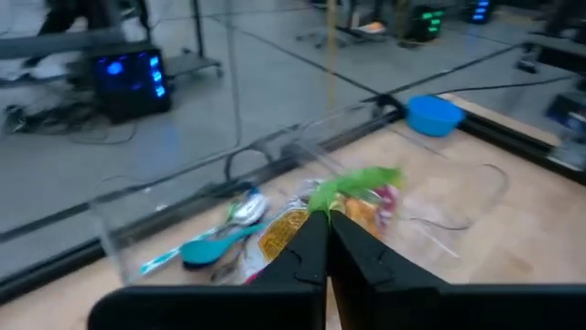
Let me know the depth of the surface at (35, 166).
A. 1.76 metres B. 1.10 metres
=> A. 1.76 metres
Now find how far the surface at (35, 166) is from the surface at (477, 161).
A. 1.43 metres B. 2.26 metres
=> B. 2.26 metres
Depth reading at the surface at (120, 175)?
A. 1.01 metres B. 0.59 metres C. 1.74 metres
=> C. 1.74 metres
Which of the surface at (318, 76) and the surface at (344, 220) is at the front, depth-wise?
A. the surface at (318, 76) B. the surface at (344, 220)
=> B. the surface at (344, 220)
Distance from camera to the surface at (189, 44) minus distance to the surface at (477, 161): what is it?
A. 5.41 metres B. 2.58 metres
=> B. 2.58 metres
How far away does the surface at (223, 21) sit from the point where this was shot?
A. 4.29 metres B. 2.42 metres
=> A. 4.29 metres
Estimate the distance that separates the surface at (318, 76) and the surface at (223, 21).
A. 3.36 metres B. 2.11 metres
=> B. 2.11 metres
